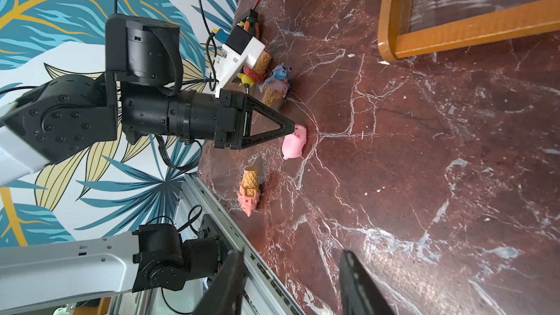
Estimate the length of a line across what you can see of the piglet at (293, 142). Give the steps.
Physical span ≈ 4.7 cm
Edges: (289, 158), (299, 125)
Apparent span = √((299 - 289)² + (158 - 125)²) = 34 px
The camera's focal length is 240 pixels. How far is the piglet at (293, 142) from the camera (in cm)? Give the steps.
Depth = focal length · physical span / apparent span = 240 · 4.7 / 34 = 33.2 cm
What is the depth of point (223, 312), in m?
0.07
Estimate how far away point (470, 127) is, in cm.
19.9
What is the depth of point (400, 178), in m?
0.23
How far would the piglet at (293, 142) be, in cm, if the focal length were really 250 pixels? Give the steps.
Depth = focal length · physical span / apparent span = 250 · 4.7 / 34 = 34.6 cm
